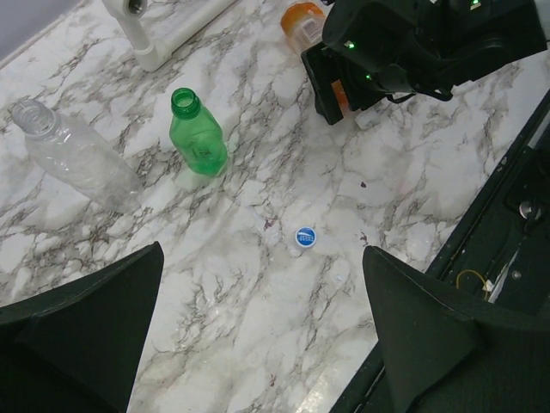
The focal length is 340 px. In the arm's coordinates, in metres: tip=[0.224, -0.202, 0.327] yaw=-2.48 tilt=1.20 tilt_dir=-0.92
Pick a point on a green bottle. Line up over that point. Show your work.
Green bottle: pixel (195, 132)
Where the gripper would land: (268, 300)
Gap right in the picture ≈ -0.082 m
Gap up in the picture ≈ 0.173 m
Picture right, in the arm's axes = (cos(yaw), sin(yaw)) = (cos(-2.48), sin(-2.48)) = (-0.789, -0.614)
Picture up, in the arm's axes = (-sin(yaw), cos(yaw)) = (0.614, -0.789)
Move = gap right × picture right + gap up × picture up = -0.082 × (-0.789, -0.614) + 0.173 × (0.614, -0.789) = (0.171, -0.086) m
New position = tip + move = (0.224, -0.202) + (0.171, -0.086) = (0.395, -0.288) m
Length of the move = √(0.171² + (-0.086)²) = 0.191 m
Lined up before the move (within 0.02 m)? 0.191 ≥ 0.02, so no
